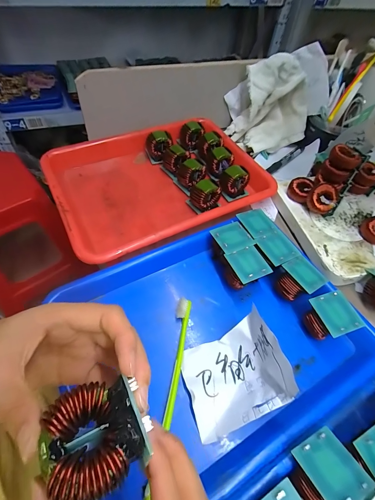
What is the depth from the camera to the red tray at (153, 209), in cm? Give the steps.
Edge pixels: (72, 249), (269, 174)
Real size across the view: about 36.0 cm
Size in the image = sqrt((269 - 72)^2 + (249 - 174)^2) = 211 px
Focal length: about 250 px
Depth = focal length * real size / size in the image = 250 * 36.0 / 211 = 42.7 cm
